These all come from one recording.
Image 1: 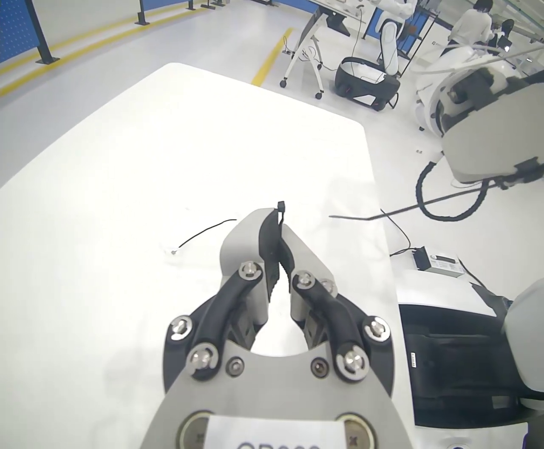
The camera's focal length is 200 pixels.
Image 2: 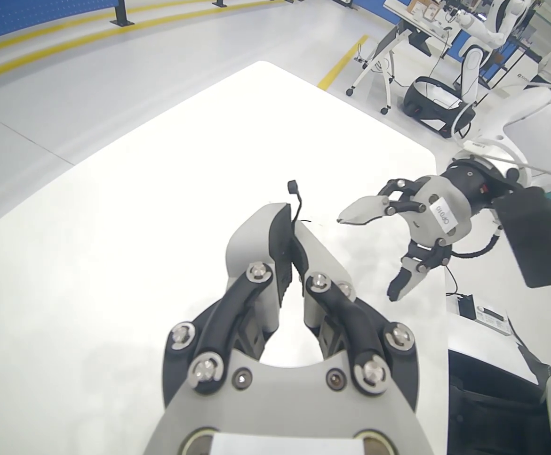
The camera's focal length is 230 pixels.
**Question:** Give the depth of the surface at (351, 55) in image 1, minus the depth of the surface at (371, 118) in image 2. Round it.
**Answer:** 103 inches.

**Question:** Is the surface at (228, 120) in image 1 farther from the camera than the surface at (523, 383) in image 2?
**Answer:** No.

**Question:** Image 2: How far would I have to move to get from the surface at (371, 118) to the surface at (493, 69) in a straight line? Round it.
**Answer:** 198 inches.

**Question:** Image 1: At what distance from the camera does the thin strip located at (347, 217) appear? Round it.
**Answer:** 14 inches.

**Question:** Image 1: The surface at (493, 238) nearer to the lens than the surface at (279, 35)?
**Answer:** Yes.

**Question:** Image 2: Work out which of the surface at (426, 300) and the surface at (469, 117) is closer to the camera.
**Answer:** The surface at (426, 300).

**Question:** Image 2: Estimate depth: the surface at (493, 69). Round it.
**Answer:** 129 inches.

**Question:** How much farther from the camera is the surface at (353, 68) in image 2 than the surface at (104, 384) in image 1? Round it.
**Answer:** 93 inches.

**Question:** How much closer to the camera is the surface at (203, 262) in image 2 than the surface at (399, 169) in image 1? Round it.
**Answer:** 57 inches.

